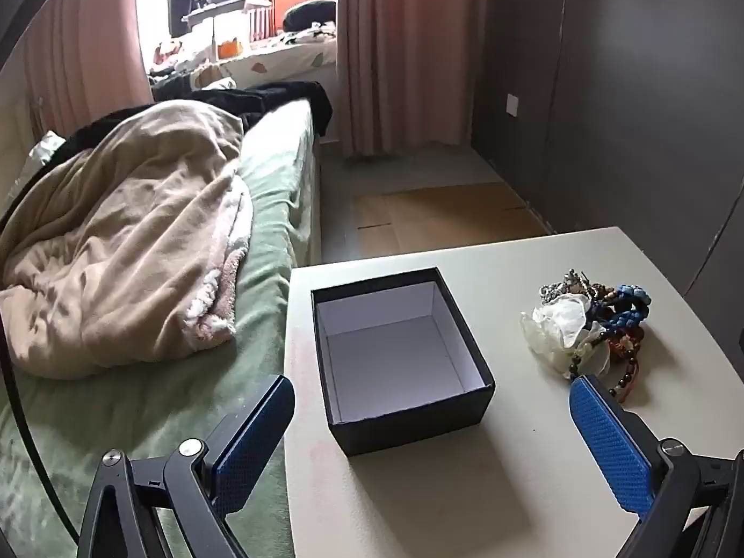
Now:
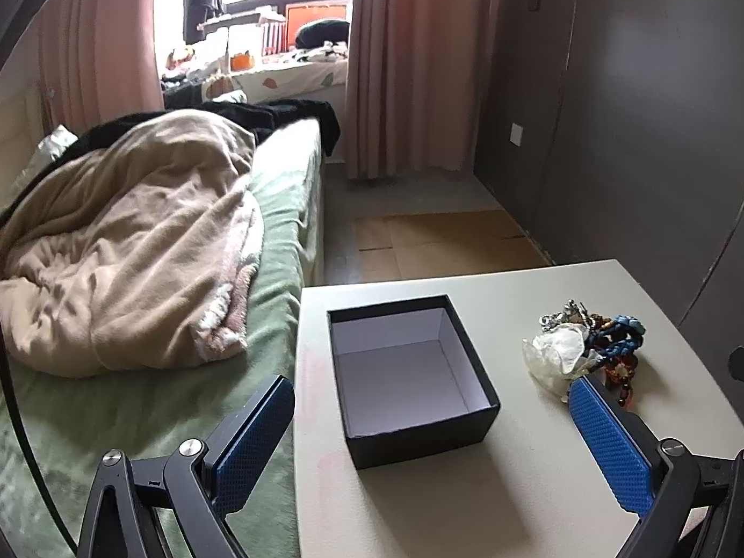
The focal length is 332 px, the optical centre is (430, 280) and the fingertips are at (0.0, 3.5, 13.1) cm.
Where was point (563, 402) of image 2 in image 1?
[565, 378]
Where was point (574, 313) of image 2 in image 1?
[575, 283]
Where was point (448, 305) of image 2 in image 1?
[439, 278]
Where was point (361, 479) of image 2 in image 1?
[352, 467]
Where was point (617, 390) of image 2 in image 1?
[623, 364]
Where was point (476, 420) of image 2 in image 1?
[472, 401]
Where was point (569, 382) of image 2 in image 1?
[571, 357]
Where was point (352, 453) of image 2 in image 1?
[340, 439]
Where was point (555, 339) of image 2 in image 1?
[555, 311]
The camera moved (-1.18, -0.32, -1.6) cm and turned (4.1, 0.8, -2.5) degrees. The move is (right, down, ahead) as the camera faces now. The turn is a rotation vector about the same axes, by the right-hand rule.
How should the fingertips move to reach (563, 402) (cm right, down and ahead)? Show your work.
Same point in image 1: (565, 378)
Lens distortion: too large to triangulate
Depth by eye ≈ 26.3 cm
Right of the camera ≈ 11.8 cm
Down from the camera ≈ 10.7 cm
From the fingertips = (right, down, depth) - fingertips = (11.8, 10.7, 26.3) - (0.0, 3.5, 13.1) = (11.8, 7.2, 13.2) cm
Between the fingers? no
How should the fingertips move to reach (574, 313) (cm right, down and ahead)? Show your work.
Same point in image 1: (575, 283)
Lens distortion: small
With the camera's turn undone = (575, 283) rotated by (-4.1, -0.8, 2.5) degrees = (569, 313)
Disparity in x = 569 - 574 = -5 px, too small to triangulate
Depth by eye ≈ 32.2 cm
Right of the camera ≈ 15.1 cm
Down from the camera ≈ 3.5 cm
From the fingertips = (right, down, depth) - fingertips = (15.1, 3.5, 32.2) - (0.0, 3.5, 13.1) = (15.1, 0.0, 19.1) cm
Between the fingers? no
